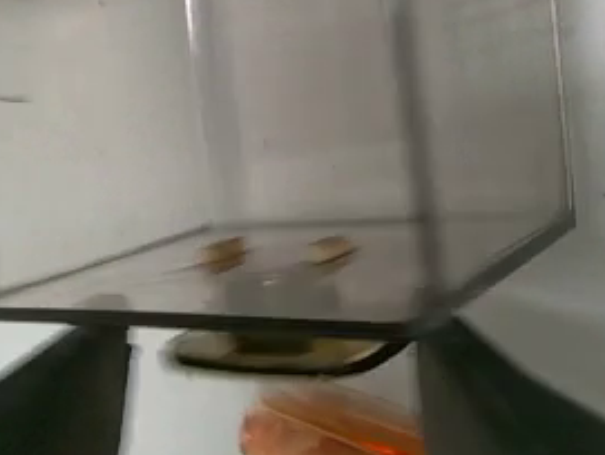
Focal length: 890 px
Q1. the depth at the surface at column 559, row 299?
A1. Roughly 160 millimeters.

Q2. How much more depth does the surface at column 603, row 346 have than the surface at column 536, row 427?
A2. About 68 millimeters.

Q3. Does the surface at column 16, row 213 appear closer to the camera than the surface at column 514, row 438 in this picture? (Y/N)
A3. N

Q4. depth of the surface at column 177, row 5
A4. Looks like 195 millimeters.

